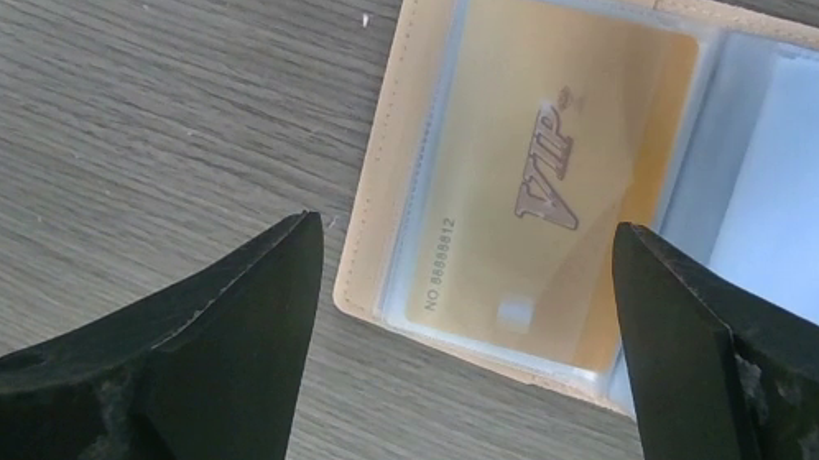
- Along the camera's axes, how far is it from the beige card holder at (602, 66) to the gold card at (550, 156) in each of left/right, up/down and forward/back? Report lengths in metres. Round it.
= 0.01 to the left, then 0.02 down, then 0.01 forward
- Is the gold card wider than what fits between fingers that open to 0.04 metres? Answer yes or no.
= Yes.
